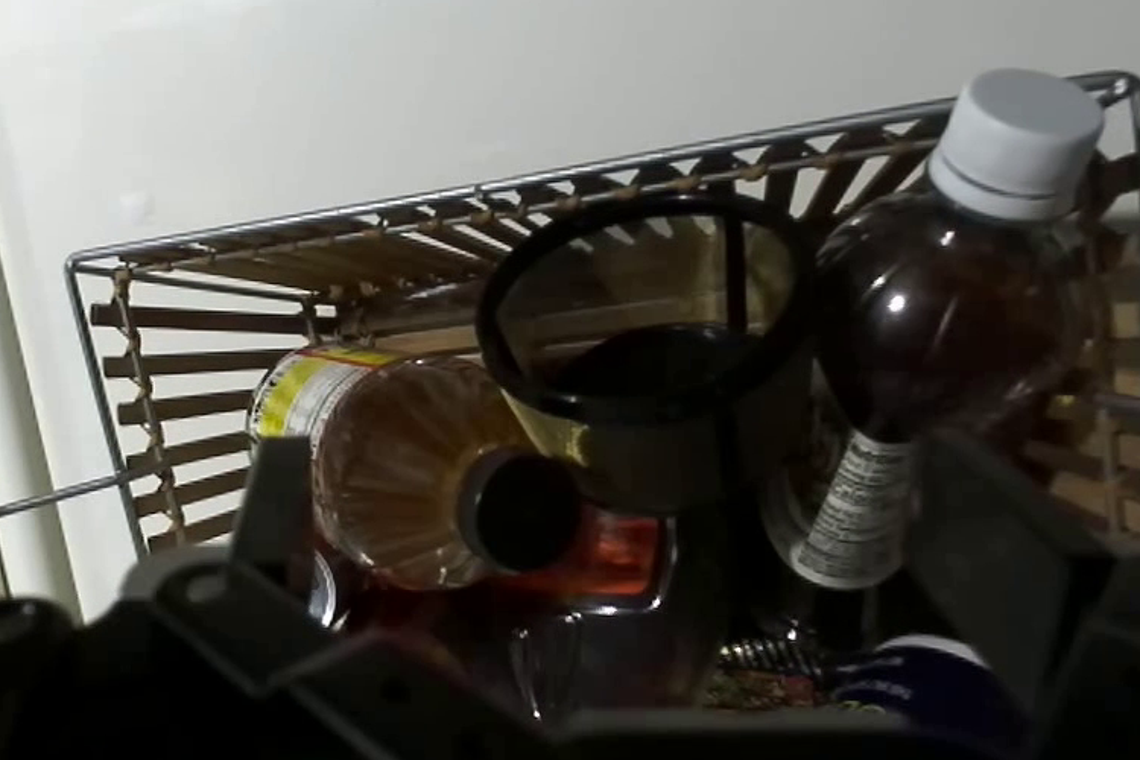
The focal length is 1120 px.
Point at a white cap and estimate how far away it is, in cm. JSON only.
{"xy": [1025, 126], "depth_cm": 24.0}
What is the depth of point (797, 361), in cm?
27.7
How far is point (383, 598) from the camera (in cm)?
38.5
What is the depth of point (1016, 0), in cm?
34.7
